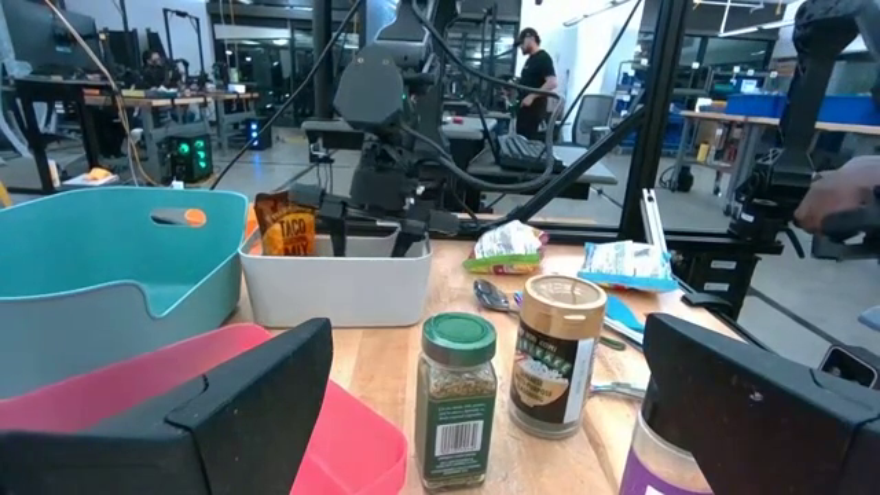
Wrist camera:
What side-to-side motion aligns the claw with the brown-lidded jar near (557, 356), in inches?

2.6 inches to the right

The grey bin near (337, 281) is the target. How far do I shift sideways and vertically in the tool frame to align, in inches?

4.5 inches to the left, 4.7 inches down

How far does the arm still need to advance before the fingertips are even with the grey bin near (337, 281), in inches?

12.0 inches

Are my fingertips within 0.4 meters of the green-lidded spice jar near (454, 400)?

yep

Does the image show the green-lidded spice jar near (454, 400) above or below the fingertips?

below

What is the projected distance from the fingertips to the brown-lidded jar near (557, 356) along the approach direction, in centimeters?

16.5 centimeters

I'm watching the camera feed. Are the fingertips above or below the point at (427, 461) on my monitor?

above

